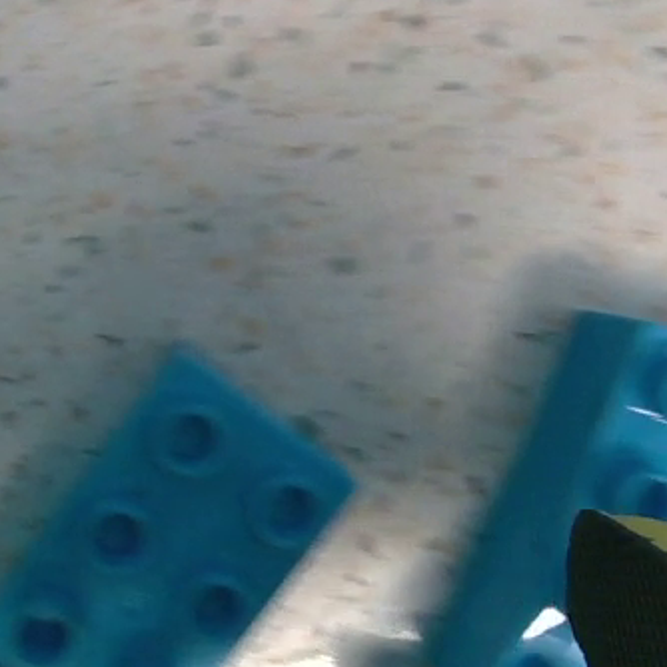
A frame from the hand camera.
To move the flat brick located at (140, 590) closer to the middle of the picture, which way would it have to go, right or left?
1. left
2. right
2.
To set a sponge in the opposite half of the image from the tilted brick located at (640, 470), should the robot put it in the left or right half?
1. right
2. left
2.
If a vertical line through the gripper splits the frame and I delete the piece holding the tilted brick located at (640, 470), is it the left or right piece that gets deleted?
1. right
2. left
1.
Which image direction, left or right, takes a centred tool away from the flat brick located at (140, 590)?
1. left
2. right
2.
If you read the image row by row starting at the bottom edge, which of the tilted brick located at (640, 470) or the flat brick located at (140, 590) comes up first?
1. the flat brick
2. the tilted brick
1.
